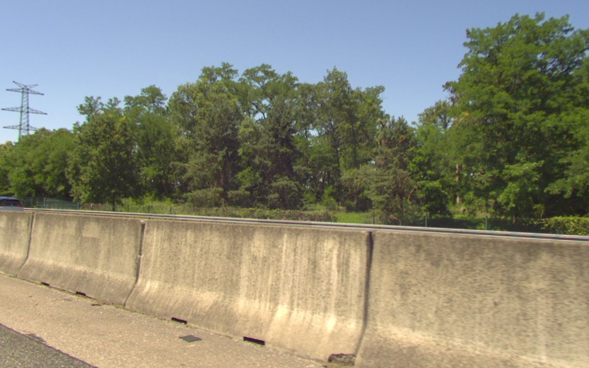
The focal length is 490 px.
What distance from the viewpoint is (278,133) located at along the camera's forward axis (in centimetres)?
6346

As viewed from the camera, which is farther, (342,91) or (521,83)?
(342,91)

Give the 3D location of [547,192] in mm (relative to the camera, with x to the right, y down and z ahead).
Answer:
(27762, 881, 55565)

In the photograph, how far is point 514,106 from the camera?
59.2 m

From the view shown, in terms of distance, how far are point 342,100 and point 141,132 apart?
32593 mm

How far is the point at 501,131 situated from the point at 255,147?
36602 millimetres

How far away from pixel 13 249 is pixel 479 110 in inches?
2140

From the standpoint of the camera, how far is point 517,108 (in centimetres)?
5609

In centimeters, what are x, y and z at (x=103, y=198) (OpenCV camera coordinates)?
(-2439, 180, 6177)

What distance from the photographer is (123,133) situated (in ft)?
214

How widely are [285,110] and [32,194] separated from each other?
39856 millimetres

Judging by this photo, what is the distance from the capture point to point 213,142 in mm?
61425

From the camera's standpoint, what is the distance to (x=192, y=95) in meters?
75.8

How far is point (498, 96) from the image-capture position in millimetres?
56669

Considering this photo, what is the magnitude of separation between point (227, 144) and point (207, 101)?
16.2 m

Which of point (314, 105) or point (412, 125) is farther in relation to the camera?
point (314, 105)

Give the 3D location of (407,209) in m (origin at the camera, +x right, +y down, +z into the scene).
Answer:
(14.06, 3.07, 62.42)

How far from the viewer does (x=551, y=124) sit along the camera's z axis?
176 feet

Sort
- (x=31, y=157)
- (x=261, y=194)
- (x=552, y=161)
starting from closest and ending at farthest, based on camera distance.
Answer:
(x=552, y=161) < (x=261, y=194) < (x=31, y=157)

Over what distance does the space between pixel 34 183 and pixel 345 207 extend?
47244 mm

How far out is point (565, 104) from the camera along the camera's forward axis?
184 ft

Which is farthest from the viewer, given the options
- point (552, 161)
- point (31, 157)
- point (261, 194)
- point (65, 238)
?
point (31, 157)

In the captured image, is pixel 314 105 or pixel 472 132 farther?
pixel 314 105
